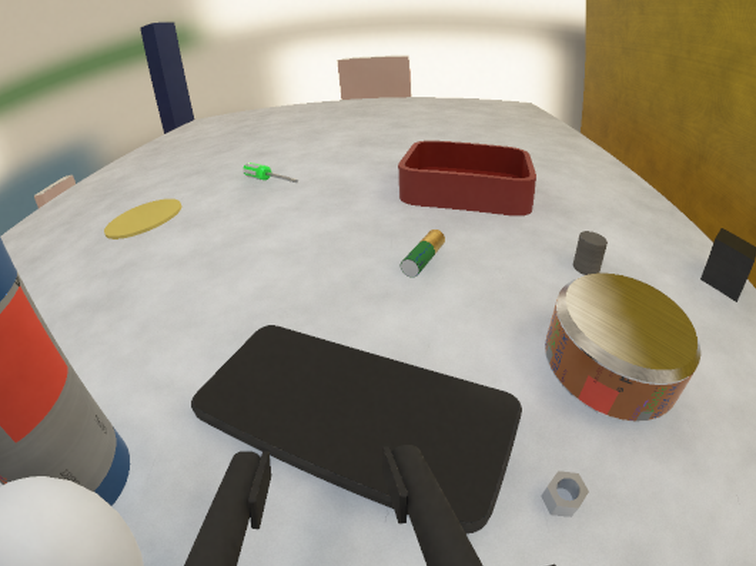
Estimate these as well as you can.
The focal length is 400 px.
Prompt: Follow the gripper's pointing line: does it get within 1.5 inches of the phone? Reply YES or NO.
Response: YES.

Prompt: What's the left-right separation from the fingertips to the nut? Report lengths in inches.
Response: Around 3.9 inches right.

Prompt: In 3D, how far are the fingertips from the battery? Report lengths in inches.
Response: The gap is 7.0 inches.

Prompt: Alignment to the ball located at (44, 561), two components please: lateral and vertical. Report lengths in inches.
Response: Slide 3.0 inches left and 0.4 inches down.

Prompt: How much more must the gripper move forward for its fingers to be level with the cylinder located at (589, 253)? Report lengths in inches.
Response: Approximately 4.6 inches.

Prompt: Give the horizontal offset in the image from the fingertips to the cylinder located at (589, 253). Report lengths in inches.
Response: My estimate is 7.3 inches right.

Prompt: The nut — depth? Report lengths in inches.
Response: Estimated at 5.2 inches.

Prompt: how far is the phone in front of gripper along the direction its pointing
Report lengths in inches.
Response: I'd say 1.8 inches.

